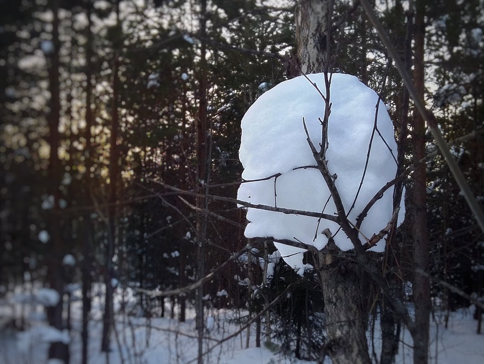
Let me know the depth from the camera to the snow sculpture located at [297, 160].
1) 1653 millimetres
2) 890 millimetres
1) 1653 millimetres
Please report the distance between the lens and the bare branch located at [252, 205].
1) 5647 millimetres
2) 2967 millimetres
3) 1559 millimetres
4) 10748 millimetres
3) 1559 millimetres
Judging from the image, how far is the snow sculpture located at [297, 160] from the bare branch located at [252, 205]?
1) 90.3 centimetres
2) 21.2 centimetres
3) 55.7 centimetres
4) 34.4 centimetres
2) 21.2 centimetres
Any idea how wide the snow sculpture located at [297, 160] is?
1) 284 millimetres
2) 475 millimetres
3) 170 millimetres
2) 475 millimetres
